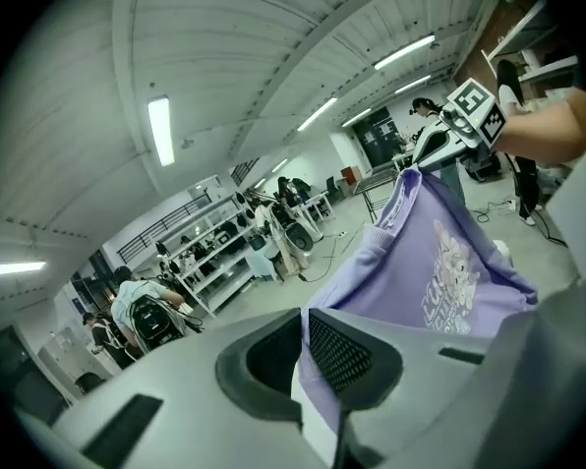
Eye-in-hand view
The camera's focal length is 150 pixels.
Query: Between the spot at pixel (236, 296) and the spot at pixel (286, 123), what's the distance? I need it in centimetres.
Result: 440.2 centimetres
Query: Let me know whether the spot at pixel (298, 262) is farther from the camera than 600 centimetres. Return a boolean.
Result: False
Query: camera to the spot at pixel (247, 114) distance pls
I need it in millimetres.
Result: 2279 millimetres
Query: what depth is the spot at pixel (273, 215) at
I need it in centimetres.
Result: 213.5 centimetres
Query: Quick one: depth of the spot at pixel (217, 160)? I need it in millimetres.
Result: 3401 millimetres
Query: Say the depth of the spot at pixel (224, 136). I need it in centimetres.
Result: 261.1 centimetres
